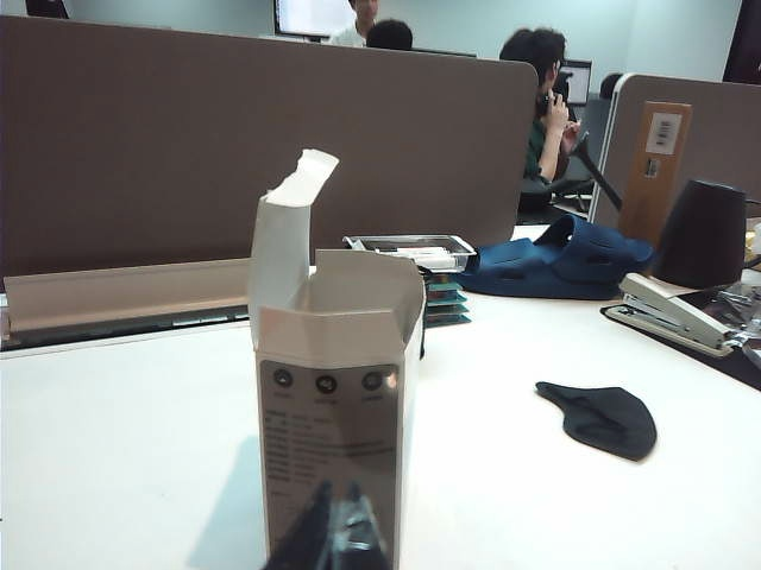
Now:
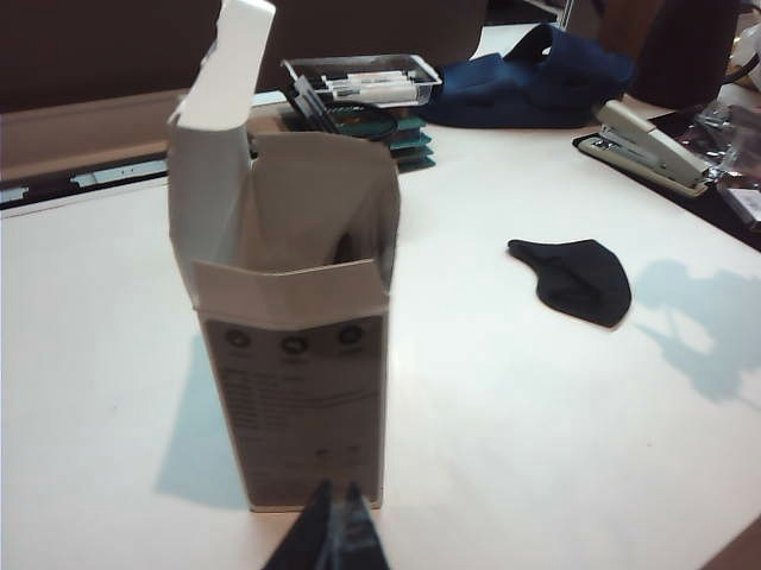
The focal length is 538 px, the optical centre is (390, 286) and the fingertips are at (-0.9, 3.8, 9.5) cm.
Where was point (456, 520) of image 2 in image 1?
out of view
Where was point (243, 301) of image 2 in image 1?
[291, 339]
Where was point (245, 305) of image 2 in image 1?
[292, 344]
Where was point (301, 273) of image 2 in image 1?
[337, 315]
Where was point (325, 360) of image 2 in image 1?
[350, 403]
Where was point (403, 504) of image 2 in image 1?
out of view
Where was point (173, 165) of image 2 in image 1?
[258, 230]
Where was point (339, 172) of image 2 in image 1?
[378, 284]
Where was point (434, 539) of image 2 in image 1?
out of view
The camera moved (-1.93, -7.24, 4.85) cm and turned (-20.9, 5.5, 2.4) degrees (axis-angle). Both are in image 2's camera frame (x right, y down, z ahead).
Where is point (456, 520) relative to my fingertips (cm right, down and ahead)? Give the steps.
Same point in image 1: out of view, so can't triangulate
Estimated depth: about 32.6 cm
Right of the camera = (x - centre x) * depth / focal length = (456 - 390) * 32.6 / 538 = 4.0 cm
Down from the camera = (y - centre y) * depth / focal length = (520 - 286) * 32.6 / 538 = 14.2 cm
Offset = (right, down, depth) - fingertips = (4.0, 14.2, 32.6) - (-0.9, 3.8, 9.5) = (4.9, 10.4, 23.1) cm
If I closed now, would that point be between the fingertips? no
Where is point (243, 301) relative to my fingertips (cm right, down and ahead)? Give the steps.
Same point in image 1: (291, 339)
Lens distortion: small
With the camera's turn undone = (291, 339) rotated by (20.9, -5.5, -2.4) degrees = (230, 143)
Disparity in y = 143 - 301 = -158 px
Pixels from centre = 143 - 286 = -143 px
Depth = (focal length * move down - pixels from centre * move ahead) / disparity = (538 * (-7.24) - (-143) * 4.85) / (-158) = (-3895.12 - (-693.55)) / (-158) = -3201.57 / (-158) = 20.3 cm
Right of the camera = (x - centre x) * depth / focal length = (243 - 390) * 20.3 / 538 = -5.5 cm
Down from the camera = (y - centre y) * depth / focal length = (301 - 286) * 20.3 / 538 = 0.6 cm
Offset = (right, down, depth) - fingertips = (-5.5, 0.6, 20.3) - (-0.9, 3.8, 9.5) = (-4.6, -3.2, 10.8) cm
If I closed now, would that point be between the fingertips? no
